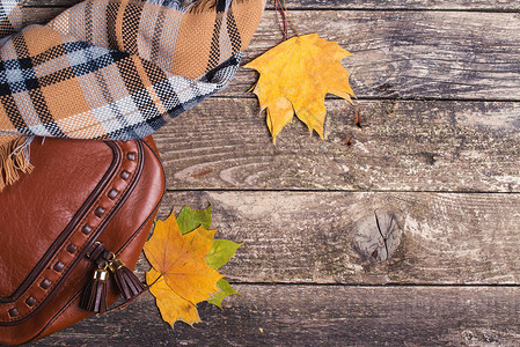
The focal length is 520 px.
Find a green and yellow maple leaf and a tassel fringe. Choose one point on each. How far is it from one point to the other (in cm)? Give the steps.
Green and yellow maple leaf: pixel (300, 81), depth ≈ 56.1 cm
Tassel fringe: pixel (126, 280), depth ≈ 51.5 cm
Gap across the image ≈ 27.0 cm
Depth gap = 56.1 − 51.5 = 4.6 cm
Straight-line distance = √(gap across the image² + depth gap²) = √(27.0² + 4.6²) = 27.4 cm
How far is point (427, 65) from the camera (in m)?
0.579
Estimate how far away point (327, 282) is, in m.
0.594
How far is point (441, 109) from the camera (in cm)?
58.4
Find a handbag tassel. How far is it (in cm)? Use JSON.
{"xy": [96, 293], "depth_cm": 50.4}
